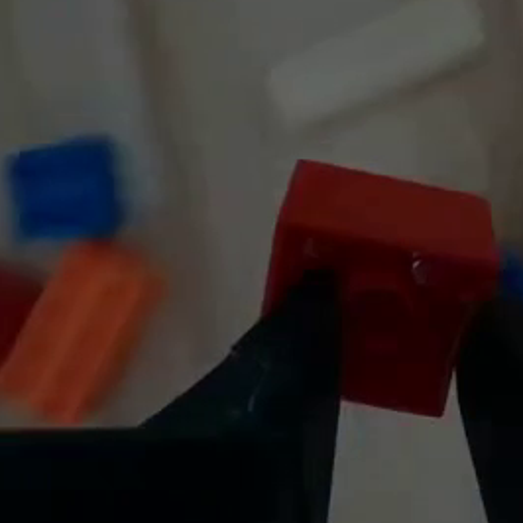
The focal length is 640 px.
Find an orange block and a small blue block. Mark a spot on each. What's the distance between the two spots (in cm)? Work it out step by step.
Orange block: pixel (83, 329), depth: about 22.2 cm
Small blue block: pixel (61, 175), depth: about 22.1 cm
Offset in the image plane: about 5.4 cm
Depth offset = 22.2 - 22.1 = 0.1 cm
Total distance = sqrt(offset in the image plane^2 + depth offset^2) = sqrt(5.4^2 + 0.1^2) = 5.4 cm
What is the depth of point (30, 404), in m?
0.225
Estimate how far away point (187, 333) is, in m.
0.237
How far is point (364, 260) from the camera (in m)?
0.091
